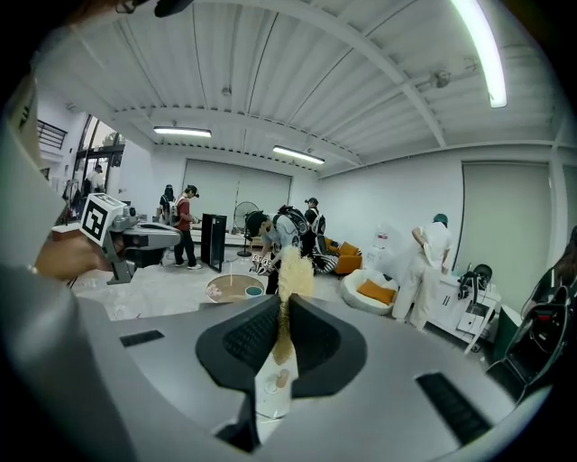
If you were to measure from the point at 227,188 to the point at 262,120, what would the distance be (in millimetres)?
2460

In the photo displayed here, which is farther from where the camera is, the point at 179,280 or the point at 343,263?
the point at 343,263

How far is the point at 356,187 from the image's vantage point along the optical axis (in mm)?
3243

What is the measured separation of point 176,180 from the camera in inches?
130.70

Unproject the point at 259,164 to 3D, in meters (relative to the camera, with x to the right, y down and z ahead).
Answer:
(-0.912, -2.027, 3.965)

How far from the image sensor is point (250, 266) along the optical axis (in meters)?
2.976

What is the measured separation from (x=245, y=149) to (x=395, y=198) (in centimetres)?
388.8

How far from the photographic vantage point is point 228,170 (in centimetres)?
380.6

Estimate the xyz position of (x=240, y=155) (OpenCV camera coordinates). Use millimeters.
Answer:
(-1473, -2261, 3738)

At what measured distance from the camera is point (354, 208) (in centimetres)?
327.8

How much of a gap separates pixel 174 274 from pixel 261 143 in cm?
341.8

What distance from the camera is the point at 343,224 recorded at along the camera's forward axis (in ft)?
11.787

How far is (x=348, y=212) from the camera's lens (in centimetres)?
347.1

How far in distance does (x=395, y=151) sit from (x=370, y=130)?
0.745m

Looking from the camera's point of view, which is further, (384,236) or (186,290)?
(384,236)

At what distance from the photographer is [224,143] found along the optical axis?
3.103 meters

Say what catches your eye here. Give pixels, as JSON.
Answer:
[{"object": "sponge", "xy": [293, 266]}]
